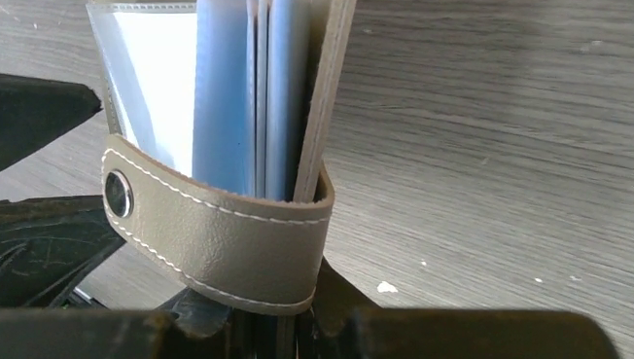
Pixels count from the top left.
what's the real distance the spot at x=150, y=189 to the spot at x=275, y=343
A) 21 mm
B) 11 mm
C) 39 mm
C) 39 mm
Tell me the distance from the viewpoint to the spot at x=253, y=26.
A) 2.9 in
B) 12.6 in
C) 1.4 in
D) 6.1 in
A) 2.9 in
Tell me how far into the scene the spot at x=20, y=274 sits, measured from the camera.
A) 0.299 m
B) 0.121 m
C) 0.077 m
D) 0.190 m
B) 0.121 m
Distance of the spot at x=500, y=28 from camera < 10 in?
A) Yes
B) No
A) Yes
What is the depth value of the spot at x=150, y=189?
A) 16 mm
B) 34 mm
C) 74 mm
C) 74 mm
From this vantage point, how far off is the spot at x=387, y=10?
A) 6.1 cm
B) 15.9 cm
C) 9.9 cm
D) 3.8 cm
B) 15.9 cm
